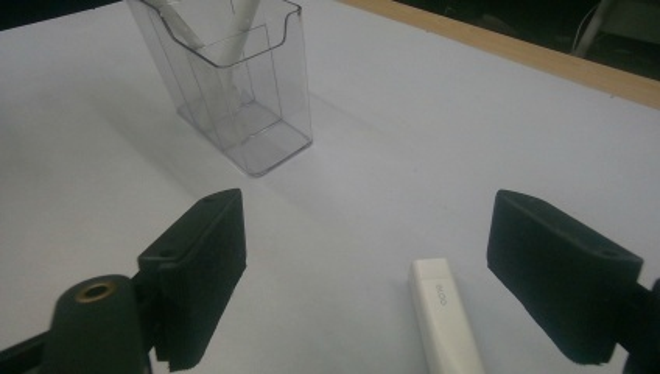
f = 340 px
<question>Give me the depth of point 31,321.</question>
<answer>17.8 cm</answer>
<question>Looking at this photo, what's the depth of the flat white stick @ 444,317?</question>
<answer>15.3 cm</answer>
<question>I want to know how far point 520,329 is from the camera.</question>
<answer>16.8 cm</answer>
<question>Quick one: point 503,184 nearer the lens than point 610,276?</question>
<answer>no</answer>
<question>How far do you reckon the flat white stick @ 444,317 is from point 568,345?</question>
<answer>8.6 cm</answer>
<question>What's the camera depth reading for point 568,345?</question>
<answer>7.1 cm</answer>
